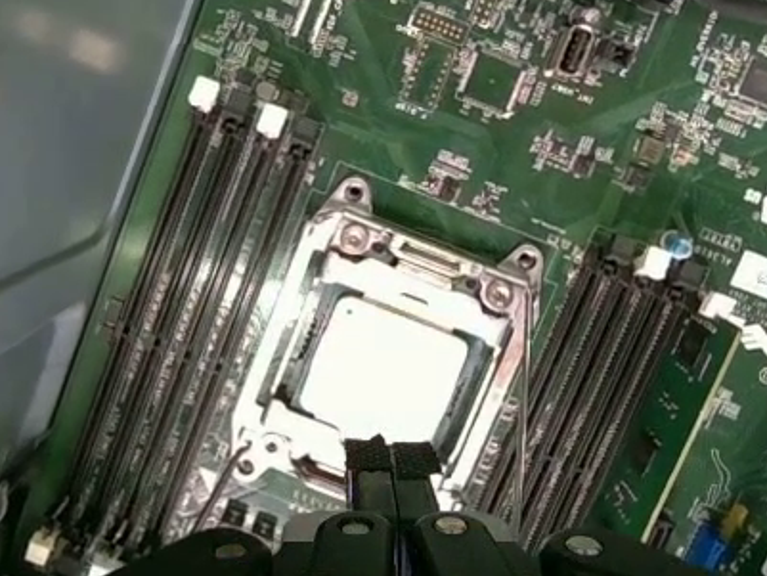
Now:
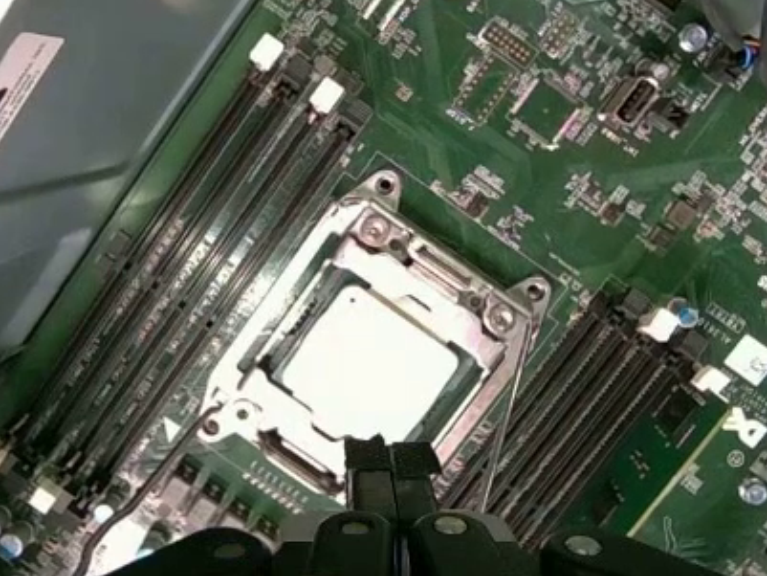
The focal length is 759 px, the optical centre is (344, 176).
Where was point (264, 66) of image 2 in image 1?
[206, 107]
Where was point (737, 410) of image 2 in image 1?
[755, 328]
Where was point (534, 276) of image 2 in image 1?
[522, 245]
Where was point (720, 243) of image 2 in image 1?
[697, 168]
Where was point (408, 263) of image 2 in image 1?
[394, 262]
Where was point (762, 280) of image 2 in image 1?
[747, 194]
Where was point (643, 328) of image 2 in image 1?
[639, 270]
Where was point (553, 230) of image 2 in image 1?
[529, 195]
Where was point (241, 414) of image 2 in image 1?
[270, 447]
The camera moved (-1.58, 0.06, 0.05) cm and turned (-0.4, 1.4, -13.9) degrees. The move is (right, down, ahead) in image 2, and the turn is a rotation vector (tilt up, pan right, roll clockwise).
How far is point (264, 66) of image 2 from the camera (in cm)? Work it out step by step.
Match in image 1: (206, 107)
Lens distortion: small
Corrected for the turn = (206, 107) rotated by (0.4, -1.4, 13.9) degrees = (208, 68)
Disparity in x = 208 - 264 = -56 px
Pixels from centre = 208 - 344 = -136 px
Depth = (focal length × move right - pixels from centre × move ahead) / disparity = (759 × (-1.58) - (-136) × 0.05) / (-56) = (-1199.22 - (-6.8)) / (-56) = -1192.42 / (-56) = 21.3 cm
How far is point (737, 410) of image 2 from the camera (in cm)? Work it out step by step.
Match in image 1: (755, 328)
Lens distortion: small
Corrected for the turn = (755, 328) rotated by (0.4, -1.4, 13.9) degrees = (684, 411)
Disparity in x = 684 - 737 = -53 px
Pixels from centre = 684 - 344 = 340 px
Depth = (focal length × move right - pixels from centre × move ahead) / disparity = (759 × (-1.58) - 340 × 0.05) / (-53) = (-1199.22 - 17) / (-53) = -1216.22 / (-53) = 22.9 cm
